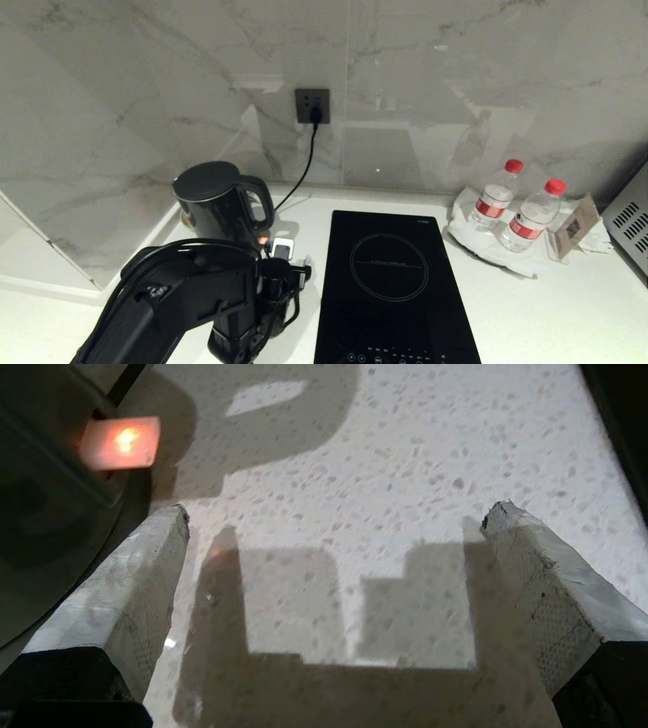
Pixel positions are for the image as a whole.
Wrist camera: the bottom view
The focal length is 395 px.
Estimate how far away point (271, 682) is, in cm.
12.2
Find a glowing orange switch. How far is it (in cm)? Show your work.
Position in the image: (121, 443)
Edges: (79, 446), (158, 442)
Size in the image = sqrt((158 - 79)**2 + (446 - 442)**2) = 79 px
Real size ~ 2.5 cm
Depth = focal length * real size / size in the image = 395 * 2.5 / 79 = 12.5 cm
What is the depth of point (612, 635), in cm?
7.3
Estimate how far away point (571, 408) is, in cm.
15.1
